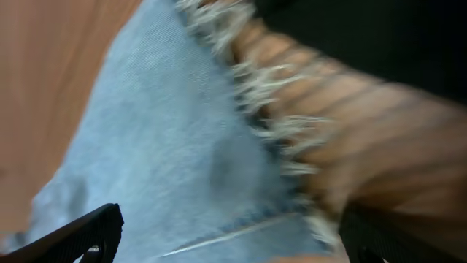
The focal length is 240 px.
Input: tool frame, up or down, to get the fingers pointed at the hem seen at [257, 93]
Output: up
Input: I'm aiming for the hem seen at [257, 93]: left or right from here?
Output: right
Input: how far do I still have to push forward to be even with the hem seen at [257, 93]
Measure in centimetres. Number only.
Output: 3.4
